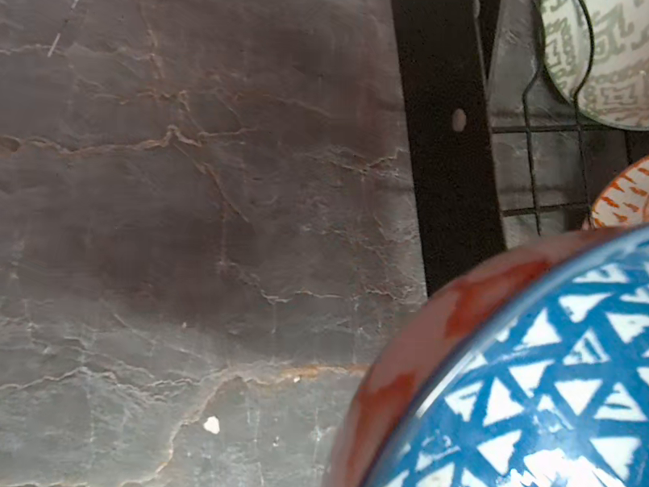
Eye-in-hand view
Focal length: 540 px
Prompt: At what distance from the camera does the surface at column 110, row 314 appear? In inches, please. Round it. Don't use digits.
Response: Eight inches.

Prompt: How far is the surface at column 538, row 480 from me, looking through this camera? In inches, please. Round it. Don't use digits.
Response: Five inches.

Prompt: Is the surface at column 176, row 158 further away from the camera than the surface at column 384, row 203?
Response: No.

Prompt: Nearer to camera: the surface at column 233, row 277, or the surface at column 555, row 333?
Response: The surface at column 555, row 333.

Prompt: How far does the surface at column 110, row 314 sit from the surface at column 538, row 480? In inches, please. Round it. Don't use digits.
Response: Six inches.

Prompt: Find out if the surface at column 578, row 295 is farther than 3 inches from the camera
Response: Yes.

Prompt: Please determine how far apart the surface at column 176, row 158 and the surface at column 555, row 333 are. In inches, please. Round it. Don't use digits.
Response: Six inches.

